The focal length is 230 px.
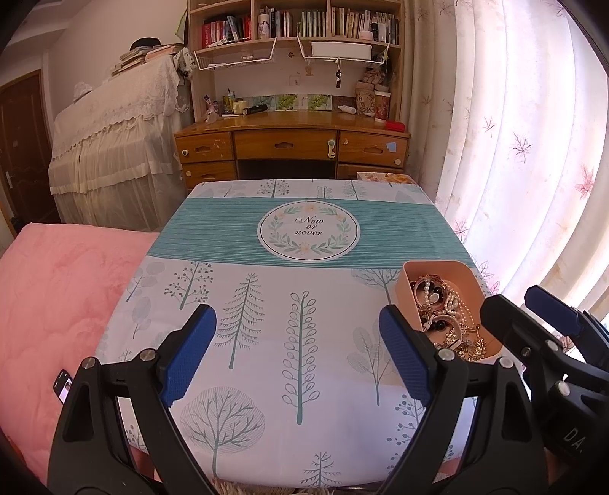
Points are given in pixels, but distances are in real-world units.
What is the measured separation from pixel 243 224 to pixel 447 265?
15.54 inches

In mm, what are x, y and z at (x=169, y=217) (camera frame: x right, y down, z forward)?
(-764, -128, 1241)

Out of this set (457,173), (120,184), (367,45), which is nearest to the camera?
(457,173)

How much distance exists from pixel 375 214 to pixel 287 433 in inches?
17.55

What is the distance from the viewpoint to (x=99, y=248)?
2.002ft

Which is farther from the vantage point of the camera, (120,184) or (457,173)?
(120,184)

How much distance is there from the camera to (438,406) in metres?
0.045

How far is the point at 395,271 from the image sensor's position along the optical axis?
1.201 ft

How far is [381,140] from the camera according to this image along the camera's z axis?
3.128ft

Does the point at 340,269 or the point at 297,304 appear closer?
the point at 297,304

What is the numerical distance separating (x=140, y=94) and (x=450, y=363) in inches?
61.80

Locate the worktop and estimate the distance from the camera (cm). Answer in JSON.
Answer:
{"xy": [304, 342], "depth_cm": 27.6}

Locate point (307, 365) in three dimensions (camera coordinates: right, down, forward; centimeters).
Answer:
(1.1, 15.2, 25.1)

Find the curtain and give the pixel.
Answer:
(513, 152)

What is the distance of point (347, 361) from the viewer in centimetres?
25.3

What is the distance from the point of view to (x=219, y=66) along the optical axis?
98.6cm

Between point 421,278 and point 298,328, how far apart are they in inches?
7.73

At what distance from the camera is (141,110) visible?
948mm

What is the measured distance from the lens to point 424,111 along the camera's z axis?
2.747 ft
